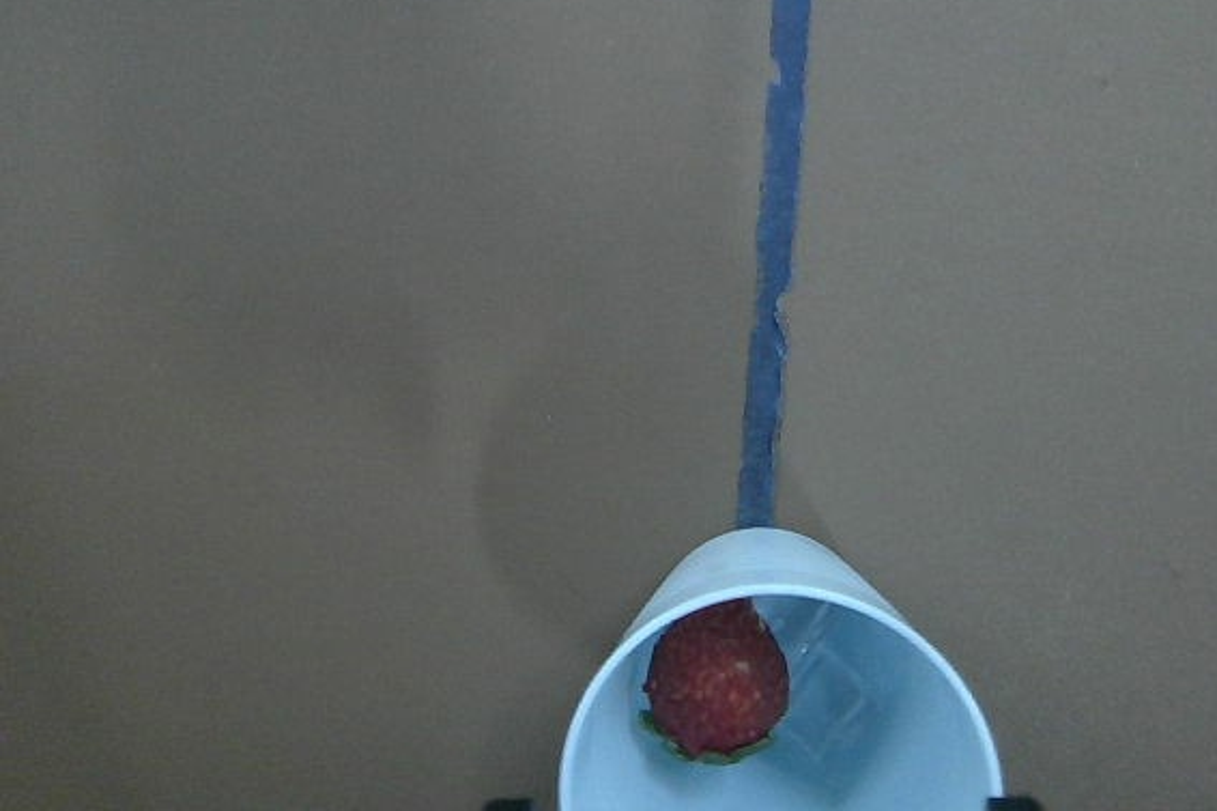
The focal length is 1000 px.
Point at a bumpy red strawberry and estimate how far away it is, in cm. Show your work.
Location: (714, 678)
Edges: (648, 719), (780, 652)
Span in pixels = √((780 − 648)² + (719 − 652)²) = 148 px
Real span ≈ 3.4 cm
Distance from the camera = focal length × real span / span in pixels = 1000 × 3.4 / 148 = 23.0 cm
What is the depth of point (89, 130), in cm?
25.9
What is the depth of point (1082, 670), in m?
0.255
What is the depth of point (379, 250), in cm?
25.8
